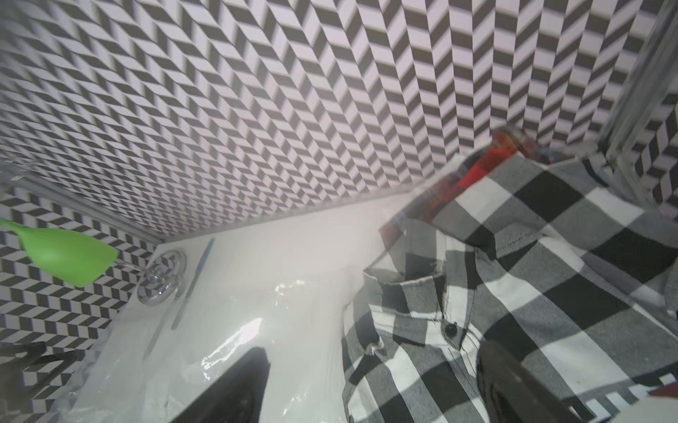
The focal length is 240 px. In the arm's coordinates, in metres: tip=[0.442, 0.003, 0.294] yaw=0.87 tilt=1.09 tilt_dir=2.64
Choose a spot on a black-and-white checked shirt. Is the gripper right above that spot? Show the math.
Black-and-white checked shirt: at (514, 279)
Where the gripper would land: (416, 375)
Gap right in the picture ≈ 0.107 m
Gap up in the picture ≈ 0.069 m
Picture right, in the arm's axes = (cos(yaw), sin(yaw)) = (cos(0.87), sin(0.87)) = (0.645, 0.764)
Picture up, in the arm's axes = (-sin(yaw), cos(yaw)) = (-0.764, 0.645)
Move = gap right * picture right + gap up * picture up = 0.107 * (0.645, 0.764) + 0.069 * (-0.764, 0.645) = (0.016, 0.126) m
New position = tip + move = (0.442, 0.003) + (0.016, 0.126) = (0.458, 0.129) m
Length of the move = sqrt(0.016^2 + 0.126^2) = 0.127 m
Lined up (within 0.02 m)? 0.127 >= 0.02, so no
